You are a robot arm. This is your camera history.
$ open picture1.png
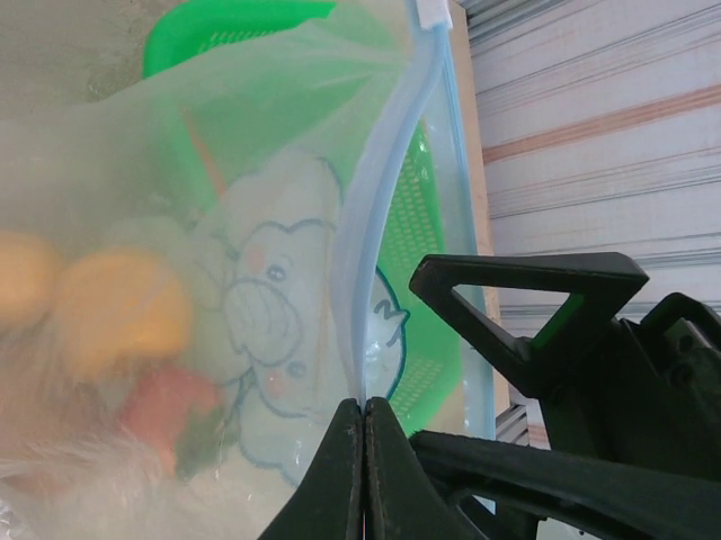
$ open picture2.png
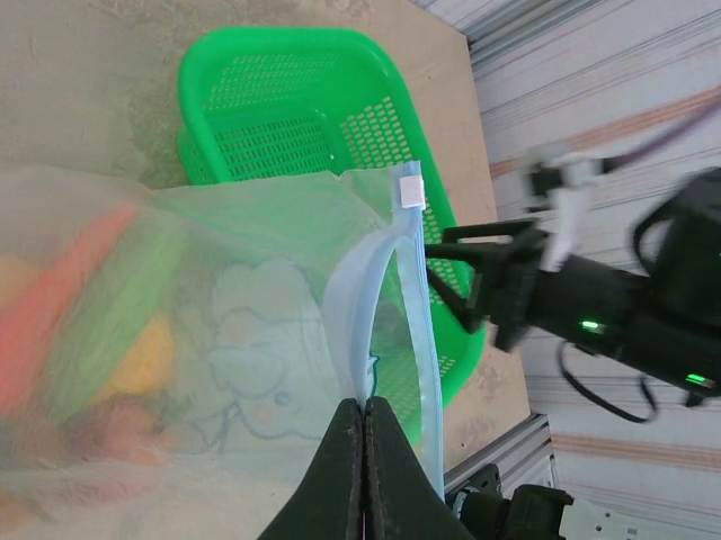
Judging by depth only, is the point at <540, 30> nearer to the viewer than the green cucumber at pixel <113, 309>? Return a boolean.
False
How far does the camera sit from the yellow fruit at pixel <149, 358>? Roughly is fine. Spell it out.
Thirty-two centimetres
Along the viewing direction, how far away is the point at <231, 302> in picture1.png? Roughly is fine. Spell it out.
Thirty-three centimetres
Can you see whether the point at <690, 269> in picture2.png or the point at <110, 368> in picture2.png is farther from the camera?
The point at <110, 368> in picture2.png
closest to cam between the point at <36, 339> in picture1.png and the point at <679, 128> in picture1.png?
The point at <36, 339> in picture1.png
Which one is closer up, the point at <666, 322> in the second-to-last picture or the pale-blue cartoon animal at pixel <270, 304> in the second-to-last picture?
The point at <666, 322> in the second-to-last picture
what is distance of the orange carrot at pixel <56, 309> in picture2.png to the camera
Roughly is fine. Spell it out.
Twenty-nine centimetres
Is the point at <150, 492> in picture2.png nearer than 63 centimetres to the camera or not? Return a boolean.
True
